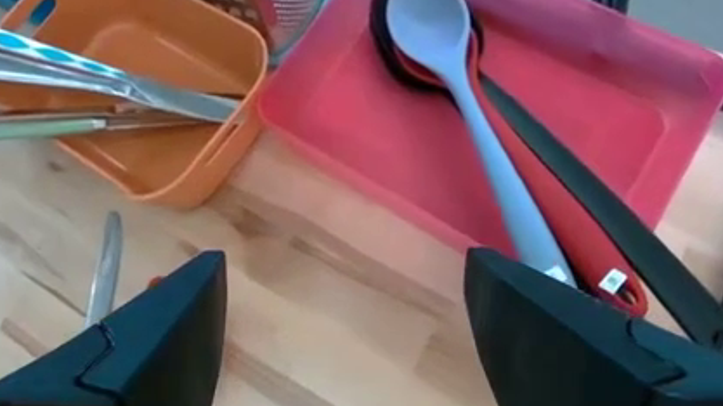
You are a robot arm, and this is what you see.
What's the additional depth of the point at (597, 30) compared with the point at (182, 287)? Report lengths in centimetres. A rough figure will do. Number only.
32
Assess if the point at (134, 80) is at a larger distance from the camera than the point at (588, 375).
Yep.
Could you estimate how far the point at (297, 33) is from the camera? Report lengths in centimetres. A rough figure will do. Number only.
45
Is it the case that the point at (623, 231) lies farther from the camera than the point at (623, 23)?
Nope.
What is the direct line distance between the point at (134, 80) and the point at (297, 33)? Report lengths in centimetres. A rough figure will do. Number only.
13
